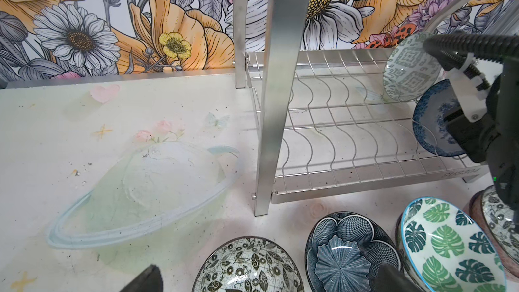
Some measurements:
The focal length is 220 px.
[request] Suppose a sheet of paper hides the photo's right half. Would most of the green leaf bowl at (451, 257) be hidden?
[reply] Yes
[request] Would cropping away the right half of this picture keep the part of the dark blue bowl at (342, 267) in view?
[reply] No
